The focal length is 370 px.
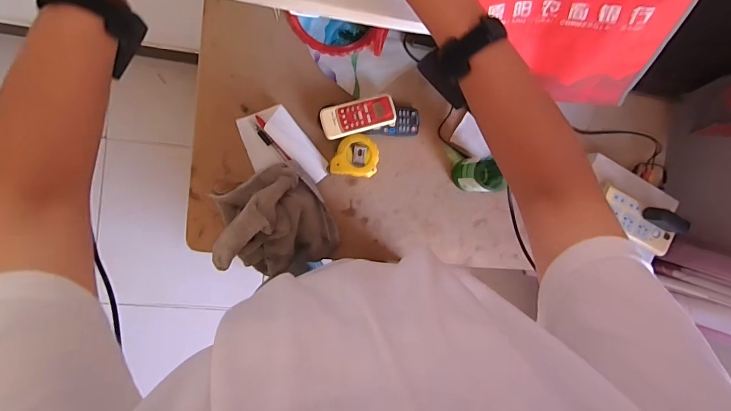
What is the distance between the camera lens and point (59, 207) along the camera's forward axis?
0.28 meters

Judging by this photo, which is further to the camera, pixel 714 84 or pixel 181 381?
pixel 714 84

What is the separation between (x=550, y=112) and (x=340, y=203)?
434 millimetres

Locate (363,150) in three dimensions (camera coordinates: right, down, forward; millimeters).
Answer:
(-3, -99, 656)

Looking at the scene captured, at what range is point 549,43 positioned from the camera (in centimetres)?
51.4

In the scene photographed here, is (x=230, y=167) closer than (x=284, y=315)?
No

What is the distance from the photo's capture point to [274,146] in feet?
2.15

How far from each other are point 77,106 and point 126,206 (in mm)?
1291

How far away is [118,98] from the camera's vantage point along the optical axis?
127.4 centimetres

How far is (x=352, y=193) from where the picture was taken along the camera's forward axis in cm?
69.7

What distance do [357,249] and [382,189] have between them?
125 mm

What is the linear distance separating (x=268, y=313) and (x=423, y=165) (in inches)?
18.77

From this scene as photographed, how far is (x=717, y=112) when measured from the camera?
71.5cm

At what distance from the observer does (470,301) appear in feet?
1.02

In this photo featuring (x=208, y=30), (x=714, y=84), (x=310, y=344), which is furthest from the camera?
(x=714, y=84)

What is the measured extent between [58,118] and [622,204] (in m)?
0.88

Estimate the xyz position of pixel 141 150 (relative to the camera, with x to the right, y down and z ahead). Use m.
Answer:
(-0.878, -0.214, 1.433)

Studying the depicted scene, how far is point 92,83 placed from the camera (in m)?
0.30

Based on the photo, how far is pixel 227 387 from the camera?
225 millimetres

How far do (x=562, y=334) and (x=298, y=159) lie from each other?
1.657ft

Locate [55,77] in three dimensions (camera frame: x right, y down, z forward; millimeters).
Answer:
(-236, -98, 279)

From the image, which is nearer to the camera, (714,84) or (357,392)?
(357,392)

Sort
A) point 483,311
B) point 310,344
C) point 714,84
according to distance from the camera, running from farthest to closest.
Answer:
point 714,84
point 483,311
point 310,344
